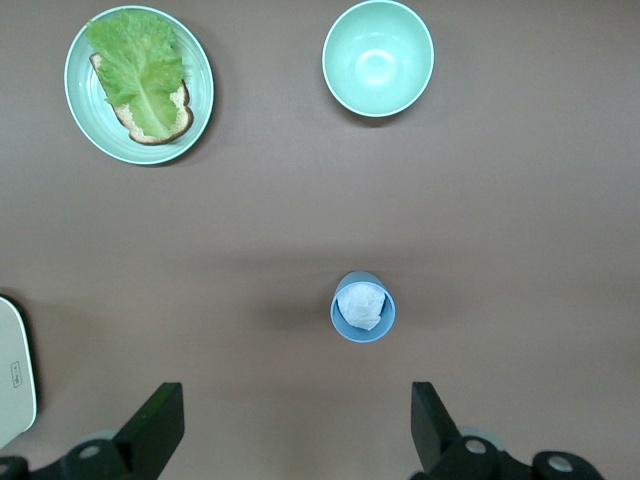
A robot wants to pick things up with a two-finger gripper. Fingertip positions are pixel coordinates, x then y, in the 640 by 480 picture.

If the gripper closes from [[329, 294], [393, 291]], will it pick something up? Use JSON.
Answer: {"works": true}

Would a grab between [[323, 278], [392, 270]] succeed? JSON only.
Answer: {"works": false, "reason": "slips"}

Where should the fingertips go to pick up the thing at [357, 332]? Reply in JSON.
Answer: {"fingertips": [[328, 305], [392, 292]]}

